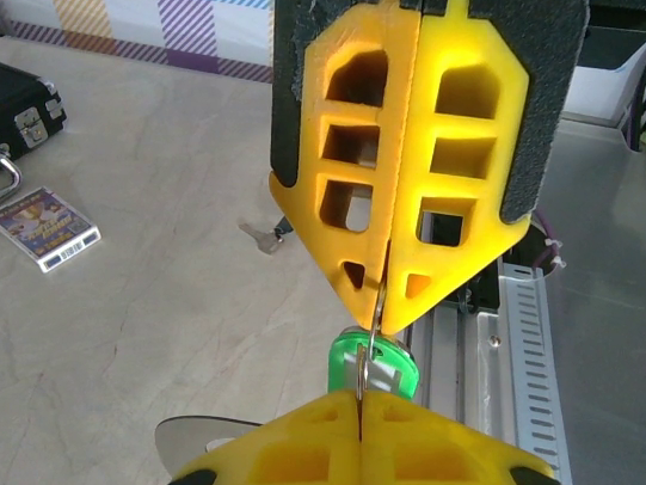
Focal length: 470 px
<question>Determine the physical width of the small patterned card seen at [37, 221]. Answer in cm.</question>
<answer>About 6.0 centimetres</answer>
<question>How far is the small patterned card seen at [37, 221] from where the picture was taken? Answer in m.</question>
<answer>About 0.444 metres</answer>
